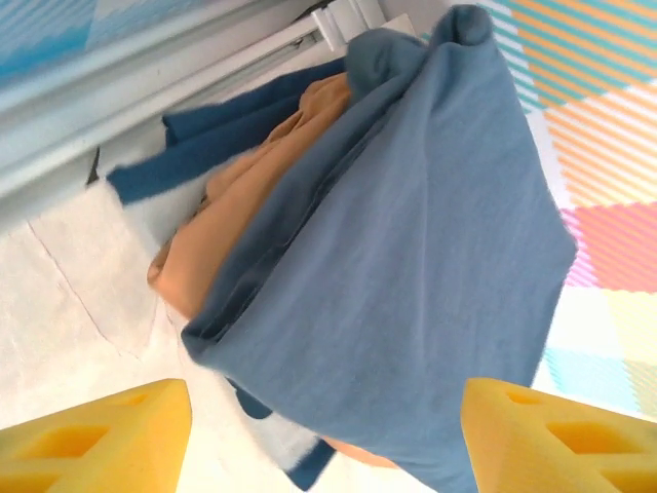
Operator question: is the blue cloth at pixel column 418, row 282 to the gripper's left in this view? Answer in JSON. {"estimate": false}
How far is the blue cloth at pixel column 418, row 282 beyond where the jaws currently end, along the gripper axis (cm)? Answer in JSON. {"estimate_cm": 10.5}
